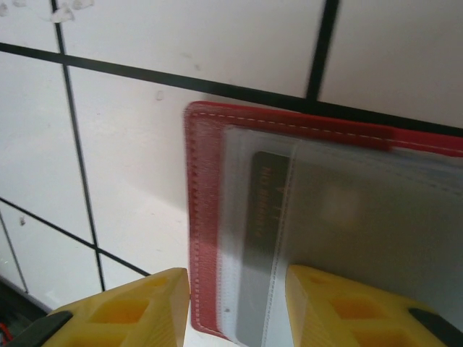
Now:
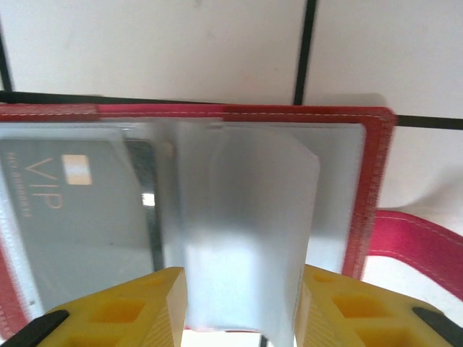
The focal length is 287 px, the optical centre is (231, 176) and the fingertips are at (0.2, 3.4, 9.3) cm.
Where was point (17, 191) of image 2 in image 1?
[258, 209]
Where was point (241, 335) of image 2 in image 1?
out of view
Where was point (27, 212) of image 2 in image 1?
[258, 232]
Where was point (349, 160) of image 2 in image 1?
out of view
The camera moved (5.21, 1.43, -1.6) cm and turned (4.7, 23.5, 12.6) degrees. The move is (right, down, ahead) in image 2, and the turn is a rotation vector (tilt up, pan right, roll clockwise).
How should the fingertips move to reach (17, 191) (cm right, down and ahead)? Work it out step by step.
In image 1: (258, 209)
Lens distortion: small
With the camera's turn undone = (258, 209) rotated by (-4.7, -23.5, -12.6) degrees = (147, 242)
Disparity in x = 147 - 17 = 130 px
Pixels from centre = 147 - 231 = -84 px
Depth = (focal length * move right - pixels from centre * move ahead) / disparity = (287 * 5.21 - (-84) * (-1.6)) / 130 = (1495.27 - 134.4) / 130 = 1360.87 / 130 = 10.5 cm
Right of the camera = (x - centre x) * depth / focal length = (17 - 231) * 10.5 / 287 = -7.8 cm
Down from the camera = (y - centre y) * depth / focal length = (191 - 176) * 10.5 / 287 = 0.5 cm
From the fingertips = (right, down, depth) - fingertips = (-7.8, 0.5, 10.5) - (0.2, 3.4, 9.3) = (-8.0, -2.9, 1.2) cm
Between the fingers? no
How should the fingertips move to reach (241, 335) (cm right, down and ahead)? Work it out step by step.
In image 1: out of view, so can't triangulate
Depth ~ 14.1 cm
Right of the camera = (x - centre x) * depth / focal length = (241 - 231) * 14.1 / 287 = 0.5 cm
Down from the camera = (y - centre y) * depth / focal length = (335 - 176) * 14.1 / 287 = 7.8 cm
From the fingertips = (right, down, depth) - fingertips = (0.5, 7.8, 14.1) - (0.2, 3.4, 9.3) = (0.3, 4.4, 4.8) cm
Between the fingers? no
